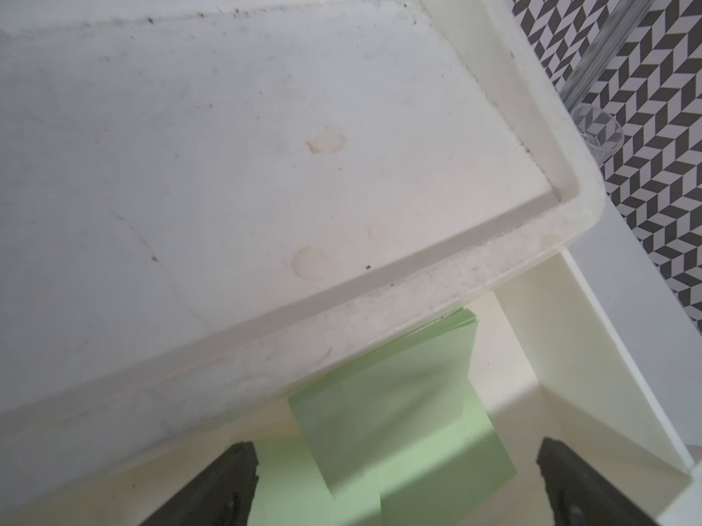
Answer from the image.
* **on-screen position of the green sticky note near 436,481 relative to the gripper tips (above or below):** below
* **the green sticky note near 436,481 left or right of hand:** right
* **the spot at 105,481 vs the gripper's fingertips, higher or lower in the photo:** lower
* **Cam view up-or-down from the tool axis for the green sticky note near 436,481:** down
